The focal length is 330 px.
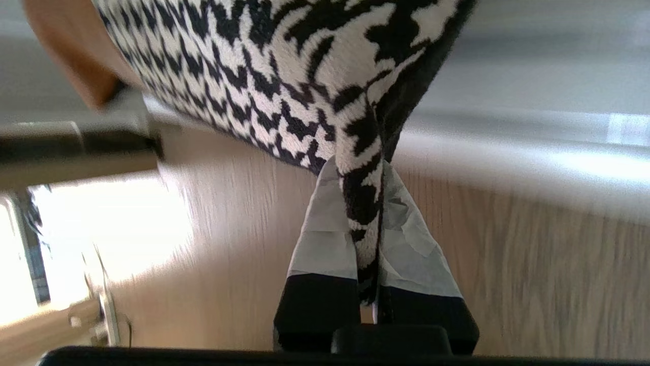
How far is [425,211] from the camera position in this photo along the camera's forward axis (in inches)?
11.73
